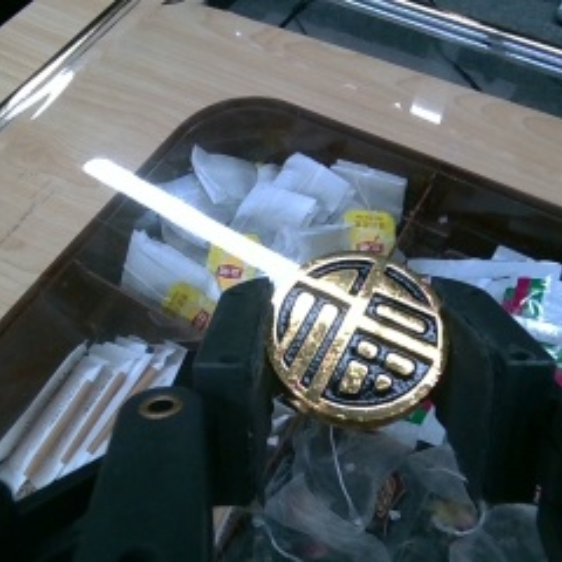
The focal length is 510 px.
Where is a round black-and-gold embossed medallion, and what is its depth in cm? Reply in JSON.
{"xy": [357, 331], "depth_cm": 9.1}
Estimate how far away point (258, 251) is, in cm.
23.7
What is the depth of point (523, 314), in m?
0.223
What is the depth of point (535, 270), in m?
0.234
